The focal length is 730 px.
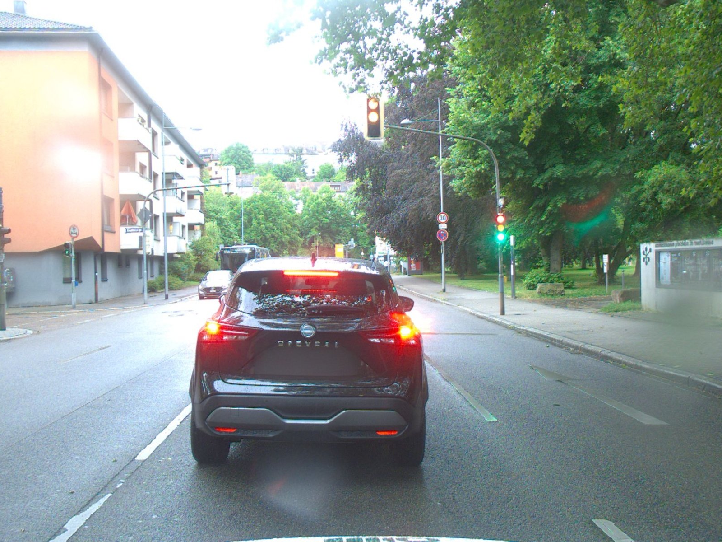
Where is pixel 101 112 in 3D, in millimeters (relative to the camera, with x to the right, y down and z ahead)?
(-12522, -7292, 34809)

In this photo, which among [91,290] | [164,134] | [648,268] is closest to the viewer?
[648,268]

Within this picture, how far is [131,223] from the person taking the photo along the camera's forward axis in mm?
42911

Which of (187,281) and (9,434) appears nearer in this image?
(9,434)

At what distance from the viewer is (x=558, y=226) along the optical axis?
33.6 metres

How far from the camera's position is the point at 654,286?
2049cm

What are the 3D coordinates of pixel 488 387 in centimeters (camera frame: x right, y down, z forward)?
(168, 146, 962)

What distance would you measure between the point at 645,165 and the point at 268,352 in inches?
1223

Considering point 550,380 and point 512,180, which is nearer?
point 550,380

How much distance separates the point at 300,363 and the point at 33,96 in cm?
3237

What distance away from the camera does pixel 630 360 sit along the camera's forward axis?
40.2 ft

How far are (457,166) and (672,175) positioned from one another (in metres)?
10.1

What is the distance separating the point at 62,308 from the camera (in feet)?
106

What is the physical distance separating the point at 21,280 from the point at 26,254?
1165 mm

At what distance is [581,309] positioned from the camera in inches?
928

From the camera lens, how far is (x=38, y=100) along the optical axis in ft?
108

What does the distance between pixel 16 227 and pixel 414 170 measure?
85.7ft

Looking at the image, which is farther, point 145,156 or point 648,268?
point 145,156

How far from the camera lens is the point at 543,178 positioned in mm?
33045

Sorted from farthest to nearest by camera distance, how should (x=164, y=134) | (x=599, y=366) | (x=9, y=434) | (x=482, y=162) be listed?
(x=164, y=134)
(x=482, y=162)
(x=599, y=366)
(x=9, y=434)

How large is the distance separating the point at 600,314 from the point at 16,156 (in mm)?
26041

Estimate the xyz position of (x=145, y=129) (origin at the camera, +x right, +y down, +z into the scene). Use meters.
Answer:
(-13.87, -8.63, 46.49)

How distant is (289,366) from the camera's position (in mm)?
5102
